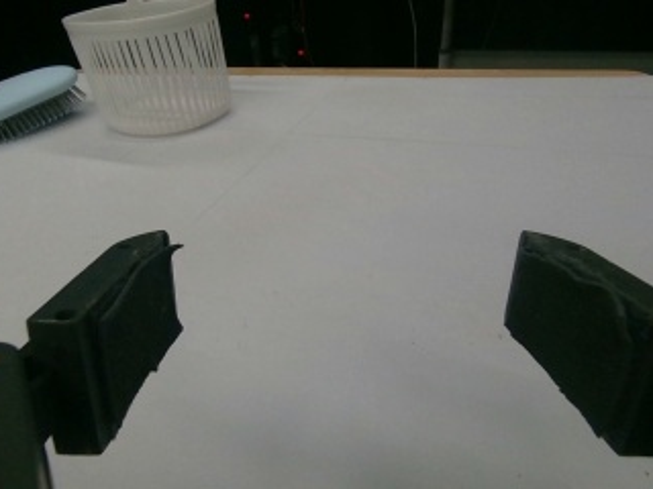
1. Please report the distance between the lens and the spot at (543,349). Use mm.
It's 92 millimetres away.
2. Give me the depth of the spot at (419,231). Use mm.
About 237 millimetres from the camera.
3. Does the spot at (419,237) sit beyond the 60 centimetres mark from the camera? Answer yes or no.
No
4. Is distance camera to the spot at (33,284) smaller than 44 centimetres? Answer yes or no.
Yes
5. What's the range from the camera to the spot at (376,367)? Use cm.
Estimated at 17.1 centimetres.
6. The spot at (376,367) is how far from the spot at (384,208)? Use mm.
It comes to 110 millimetres.
